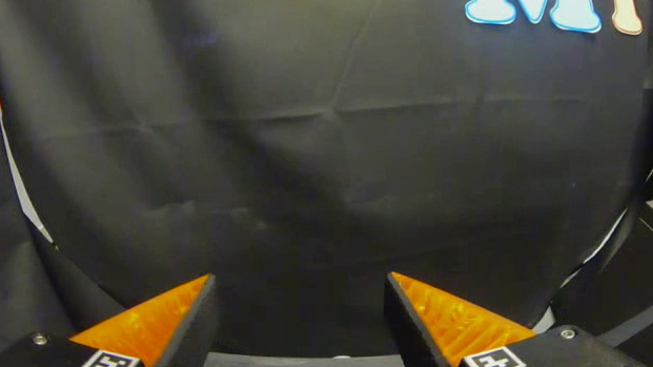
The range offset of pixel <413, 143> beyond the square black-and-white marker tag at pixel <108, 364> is 23in.
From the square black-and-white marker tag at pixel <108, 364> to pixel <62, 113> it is 22in.
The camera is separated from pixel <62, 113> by 17in.
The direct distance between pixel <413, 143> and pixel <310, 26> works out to 12in.
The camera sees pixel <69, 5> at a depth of 14in.
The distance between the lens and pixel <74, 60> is 16in.
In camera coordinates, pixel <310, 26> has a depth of 20in.
